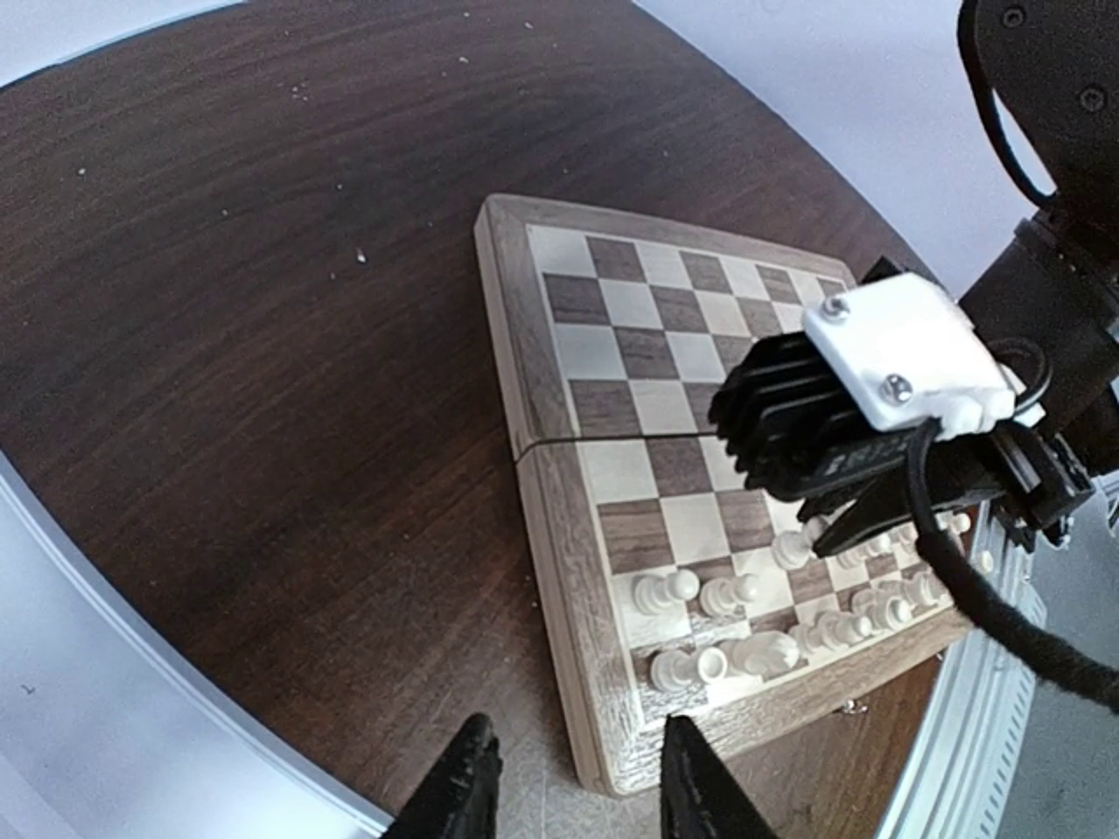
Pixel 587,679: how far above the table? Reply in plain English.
Measured up from the table, pixel 587,679 is at 25 mm.
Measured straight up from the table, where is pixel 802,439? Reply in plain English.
Measured up from the table, pixel 802,439 is at 147 mm.
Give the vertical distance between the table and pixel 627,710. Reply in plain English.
Pixel 627,710 is 24 mm above the table.
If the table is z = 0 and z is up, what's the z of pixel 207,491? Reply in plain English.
Relative to the table, the height of pixel 207,491 is 0 mm.
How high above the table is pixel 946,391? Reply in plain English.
Relative to the table, the height of pixel 946,391 is 169 mm.
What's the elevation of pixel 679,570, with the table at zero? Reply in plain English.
Relative to the table, the height of pixel 679,570 is 28 mm.
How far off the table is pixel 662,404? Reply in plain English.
Relative to the table, the height of pixel 662,404 is 25 mm.
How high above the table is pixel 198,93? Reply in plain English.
Measured up from the table, pixel 198,93 is at 0 mm.
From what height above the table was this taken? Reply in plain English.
The lens's height over the table is 227 mm.
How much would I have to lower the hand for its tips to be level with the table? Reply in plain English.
The tool tip's height over the table is 129 mm.
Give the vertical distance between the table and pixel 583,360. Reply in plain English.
Pixel 583,360 is 25 mm above the table.
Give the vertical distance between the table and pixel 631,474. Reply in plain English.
Pixel 631,474 is 25 mm above the table.
